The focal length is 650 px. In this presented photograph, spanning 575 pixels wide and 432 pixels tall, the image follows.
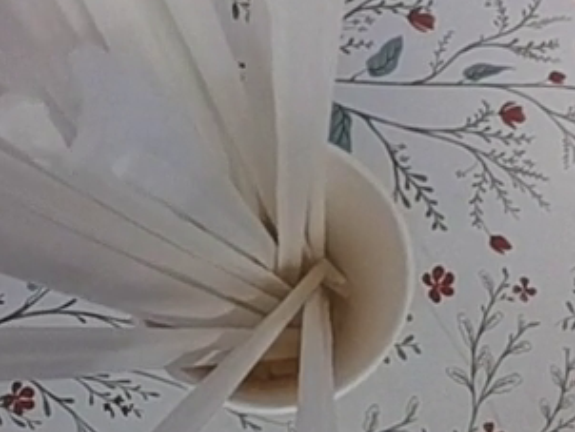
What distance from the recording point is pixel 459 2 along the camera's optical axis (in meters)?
0.356

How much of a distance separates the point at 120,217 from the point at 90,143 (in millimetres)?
24

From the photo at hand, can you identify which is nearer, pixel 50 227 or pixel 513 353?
pixel 50 227

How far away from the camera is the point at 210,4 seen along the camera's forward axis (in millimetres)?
115

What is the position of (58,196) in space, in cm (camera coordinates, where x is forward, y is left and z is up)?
(12.0, 4.4, 0.4)

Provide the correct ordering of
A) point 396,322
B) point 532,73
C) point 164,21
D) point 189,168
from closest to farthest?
1. point 164,21
2. point 189,168
3. point 396,322
4. point 532,73

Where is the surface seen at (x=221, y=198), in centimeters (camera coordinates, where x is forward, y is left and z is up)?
(15.2, 1.5, 0.4)

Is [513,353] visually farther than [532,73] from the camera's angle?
No

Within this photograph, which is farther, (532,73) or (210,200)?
(532,73)

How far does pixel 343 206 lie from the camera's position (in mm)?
209

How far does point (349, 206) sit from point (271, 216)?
0.043m

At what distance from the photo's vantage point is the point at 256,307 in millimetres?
189

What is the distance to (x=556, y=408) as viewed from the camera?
294 millimetres

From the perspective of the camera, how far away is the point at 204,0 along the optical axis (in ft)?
0.370

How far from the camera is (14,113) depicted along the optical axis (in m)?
0.100

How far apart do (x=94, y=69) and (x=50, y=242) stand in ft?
0.125

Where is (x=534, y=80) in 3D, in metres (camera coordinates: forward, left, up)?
(0.345, -0.139, 0.077)

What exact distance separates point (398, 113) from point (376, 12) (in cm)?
6.3

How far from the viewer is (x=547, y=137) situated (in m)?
0.335

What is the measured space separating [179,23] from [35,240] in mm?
52

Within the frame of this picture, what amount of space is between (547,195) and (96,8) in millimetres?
278

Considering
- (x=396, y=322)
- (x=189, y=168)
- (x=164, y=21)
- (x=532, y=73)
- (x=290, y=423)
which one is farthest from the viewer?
(x=532, y=73)

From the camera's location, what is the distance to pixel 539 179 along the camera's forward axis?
12.90 inches
